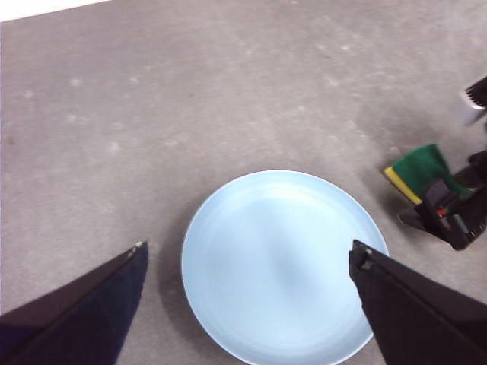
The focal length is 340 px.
In the wrist view, how should the gripper be shifted to sit in line with the plate at [271, 292]? I need it in centimetres.
=> Go 2.1 cm right and 14.4 cm down.
if the hand moves 8 cm straight ahead, does it still fall short of the plate at [271, 292]
=> Yes
